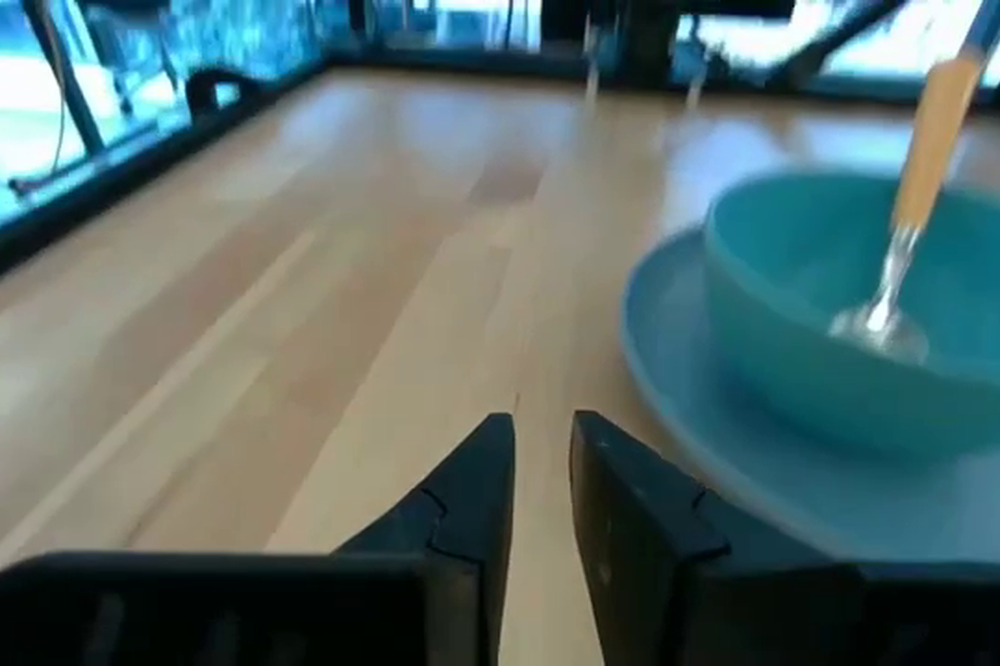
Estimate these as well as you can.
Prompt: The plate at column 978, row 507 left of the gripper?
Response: No.

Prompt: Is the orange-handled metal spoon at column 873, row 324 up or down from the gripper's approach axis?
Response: down

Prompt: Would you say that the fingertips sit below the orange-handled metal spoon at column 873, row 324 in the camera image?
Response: Yes.

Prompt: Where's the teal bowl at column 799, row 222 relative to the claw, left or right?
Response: right

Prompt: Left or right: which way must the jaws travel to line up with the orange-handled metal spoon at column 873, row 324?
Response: right

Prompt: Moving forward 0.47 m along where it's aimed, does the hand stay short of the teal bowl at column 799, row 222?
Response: No.

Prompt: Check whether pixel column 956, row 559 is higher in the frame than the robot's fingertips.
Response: No.

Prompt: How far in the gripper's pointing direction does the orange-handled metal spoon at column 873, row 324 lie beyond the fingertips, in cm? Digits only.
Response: 17.3

